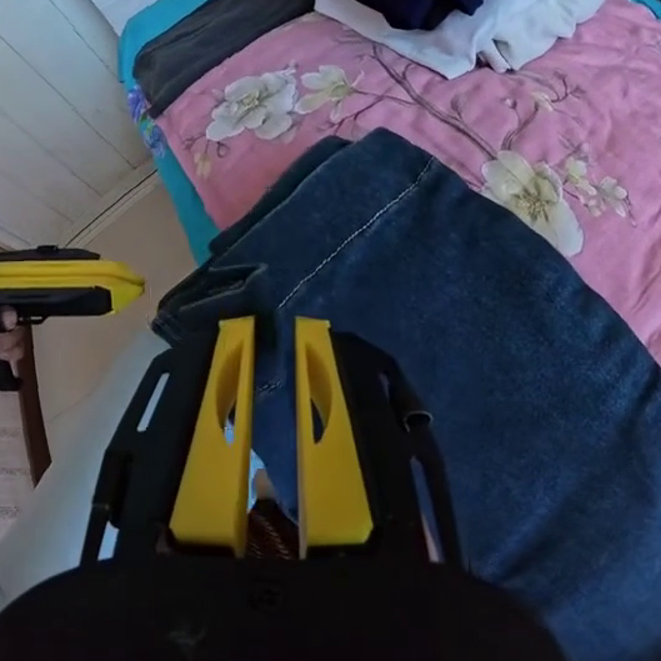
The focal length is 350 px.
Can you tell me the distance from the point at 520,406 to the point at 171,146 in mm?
428

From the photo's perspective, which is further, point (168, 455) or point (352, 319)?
point (352, 319)

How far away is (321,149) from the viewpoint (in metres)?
0.240

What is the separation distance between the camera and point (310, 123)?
0.962ft

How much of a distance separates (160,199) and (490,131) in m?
1.103

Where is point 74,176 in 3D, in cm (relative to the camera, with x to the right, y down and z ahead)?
(-80.7, -50.2, 86.6)

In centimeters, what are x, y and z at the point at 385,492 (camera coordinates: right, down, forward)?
(1.2, 3.3, 6.9)

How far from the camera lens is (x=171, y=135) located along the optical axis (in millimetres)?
357

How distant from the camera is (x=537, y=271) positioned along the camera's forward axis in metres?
0.187

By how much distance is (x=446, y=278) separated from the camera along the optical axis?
0.206 m

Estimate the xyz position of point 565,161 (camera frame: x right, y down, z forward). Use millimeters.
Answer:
(194, -131, 233)

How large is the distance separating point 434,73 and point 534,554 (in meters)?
0.391

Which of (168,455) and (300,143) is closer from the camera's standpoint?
(168,455)

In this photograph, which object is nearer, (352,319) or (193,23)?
(352,319)

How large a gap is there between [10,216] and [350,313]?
4.187 ft

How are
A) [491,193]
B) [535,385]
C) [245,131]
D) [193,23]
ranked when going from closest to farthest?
[535,385] → [491,193] → [245,131] → [193,23]

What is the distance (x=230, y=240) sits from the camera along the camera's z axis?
0.230 meters

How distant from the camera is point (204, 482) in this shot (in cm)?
6.5

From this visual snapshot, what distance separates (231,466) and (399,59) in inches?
15.31

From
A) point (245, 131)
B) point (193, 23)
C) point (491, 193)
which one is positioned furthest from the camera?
point (193, 23)

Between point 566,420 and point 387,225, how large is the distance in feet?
0.527

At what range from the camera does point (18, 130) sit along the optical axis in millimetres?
629

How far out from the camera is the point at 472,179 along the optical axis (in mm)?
245
